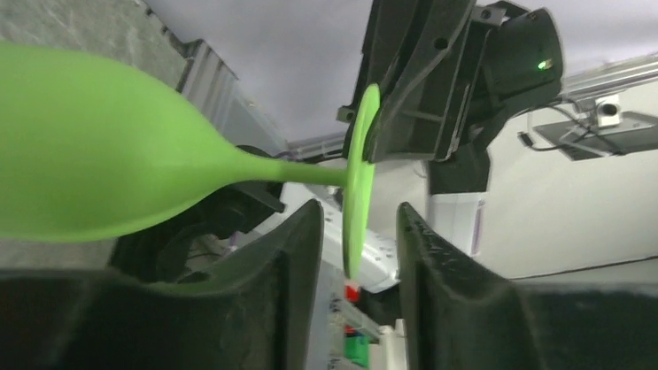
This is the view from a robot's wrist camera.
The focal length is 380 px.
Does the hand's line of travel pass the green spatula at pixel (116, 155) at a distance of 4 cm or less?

No.

